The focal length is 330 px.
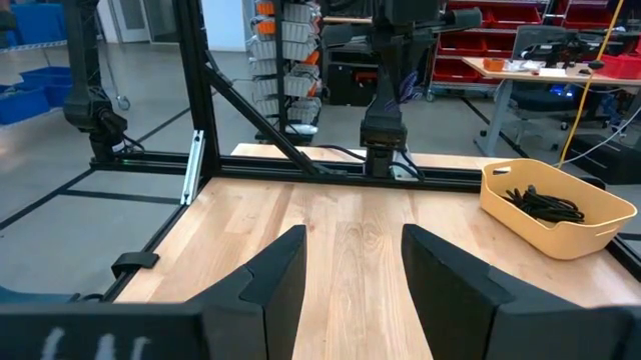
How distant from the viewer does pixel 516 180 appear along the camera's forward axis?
0.609 meters

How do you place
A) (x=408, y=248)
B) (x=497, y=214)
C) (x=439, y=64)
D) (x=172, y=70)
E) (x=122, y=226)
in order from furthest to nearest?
(x=172, y=70) → (x=439, y=64) → (x=122, y=226) → (x=497, y=214) → (x=408, y=248)

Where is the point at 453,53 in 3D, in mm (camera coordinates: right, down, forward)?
(1558, -1516, 3813)

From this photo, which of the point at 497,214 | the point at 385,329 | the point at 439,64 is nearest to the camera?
the point at 385,329

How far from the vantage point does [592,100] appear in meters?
3.327

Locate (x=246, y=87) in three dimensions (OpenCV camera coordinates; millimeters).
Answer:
(-950, -1174, 4048)

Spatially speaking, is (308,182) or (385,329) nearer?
(385,329)

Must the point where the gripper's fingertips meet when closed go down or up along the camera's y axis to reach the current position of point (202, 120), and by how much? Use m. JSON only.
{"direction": "up", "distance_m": 0.136}

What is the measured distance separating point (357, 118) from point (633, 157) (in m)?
2.253

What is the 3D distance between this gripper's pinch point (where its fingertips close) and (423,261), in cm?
2.9

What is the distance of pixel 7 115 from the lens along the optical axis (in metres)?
2.457

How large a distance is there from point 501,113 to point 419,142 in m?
0.695

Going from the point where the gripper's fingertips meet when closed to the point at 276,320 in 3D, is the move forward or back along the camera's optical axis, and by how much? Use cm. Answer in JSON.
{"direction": "back", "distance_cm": 4.3}

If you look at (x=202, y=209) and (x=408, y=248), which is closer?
(x=408, y=248)

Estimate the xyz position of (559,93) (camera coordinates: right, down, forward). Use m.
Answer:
(2.149, -0.791, 2.890)

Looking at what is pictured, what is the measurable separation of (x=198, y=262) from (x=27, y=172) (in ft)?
9.180

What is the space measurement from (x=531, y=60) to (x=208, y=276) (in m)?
2.655

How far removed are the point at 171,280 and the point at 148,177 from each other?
2.214 meters

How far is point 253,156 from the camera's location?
75.7 cm

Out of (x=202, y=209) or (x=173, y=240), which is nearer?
(x=173, y=240)

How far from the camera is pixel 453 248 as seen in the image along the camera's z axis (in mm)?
84

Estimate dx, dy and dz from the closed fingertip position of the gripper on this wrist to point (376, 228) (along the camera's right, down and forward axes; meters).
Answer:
(0.080, 0.062, 0.435)

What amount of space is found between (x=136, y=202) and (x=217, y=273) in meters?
1.937

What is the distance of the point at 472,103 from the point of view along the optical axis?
13.335 ft

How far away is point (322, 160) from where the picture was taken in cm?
72.2

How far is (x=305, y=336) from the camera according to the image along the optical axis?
0.366 metres

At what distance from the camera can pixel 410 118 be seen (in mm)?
3543
